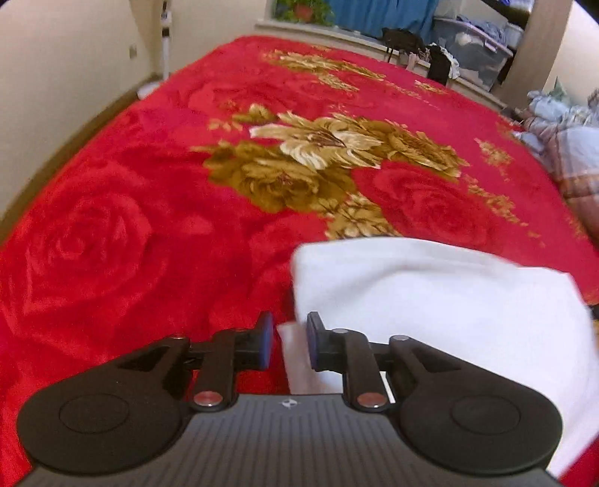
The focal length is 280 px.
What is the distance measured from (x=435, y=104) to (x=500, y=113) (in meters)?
1.491

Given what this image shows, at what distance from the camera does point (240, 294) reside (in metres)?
0.213

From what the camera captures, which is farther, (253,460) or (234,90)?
(234,90)

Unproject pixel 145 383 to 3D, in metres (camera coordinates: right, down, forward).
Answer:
(-0.039, 0.035, 0.060)

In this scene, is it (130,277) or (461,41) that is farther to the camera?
(461,41)

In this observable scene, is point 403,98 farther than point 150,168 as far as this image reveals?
Yes

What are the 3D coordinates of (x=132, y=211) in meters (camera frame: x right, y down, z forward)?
(-0.158, -0.039, 0.242)

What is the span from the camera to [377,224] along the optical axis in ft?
0.988

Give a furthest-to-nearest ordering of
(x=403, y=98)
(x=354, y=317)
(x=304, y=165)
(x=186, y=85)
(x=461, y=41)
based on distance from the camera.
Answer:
(x=461, y=41) → (x=403, y=98) → (x=186, y=85) → (x=304, y=165) → (x=354, y=317)

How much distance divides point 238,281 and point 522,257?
425mm

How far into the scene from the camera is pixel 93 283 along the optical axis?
187 millimetres

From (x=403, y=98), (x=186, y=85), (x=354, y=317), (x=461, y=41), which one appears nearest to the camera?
(x=354, y=317)

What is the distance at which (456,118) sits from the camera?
775 millimetres

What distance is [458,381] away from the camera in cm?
6.1

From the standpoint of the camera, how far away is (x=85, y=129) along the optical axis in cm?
109.3

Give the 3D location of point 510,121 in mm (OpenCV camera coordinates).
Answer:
(1348, -791, 1185)

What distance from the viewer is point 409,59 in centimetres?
144.3

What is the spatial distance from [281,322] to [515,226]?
1.522ft

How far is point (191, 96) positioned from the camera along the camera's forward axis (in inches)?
17.59

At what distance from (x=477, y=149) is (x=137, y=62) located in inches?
76.57

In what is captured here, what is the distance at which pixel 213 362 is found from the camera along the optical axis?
7.7cm

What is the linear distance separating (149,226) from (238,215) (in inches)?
3.44
